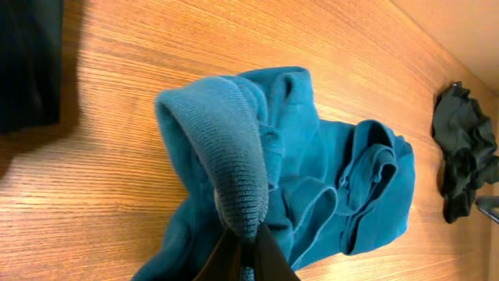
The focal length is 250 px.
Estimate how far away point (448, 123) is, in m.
0.57
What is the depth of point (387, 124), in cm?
46.1
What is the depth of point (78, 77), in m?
0.20
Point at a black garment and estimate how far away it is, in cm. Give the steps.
Location: (463, 135)
Edges: (456, 83), (473, 200)
Size in the image = √((473 - 456)² + (200 - 83)²) = 118 px
True size ≈ 28.8 cm
Distance from the camera = focal length · true size / size in the image = 250 · 28.8 / 118 = 61.0 cm
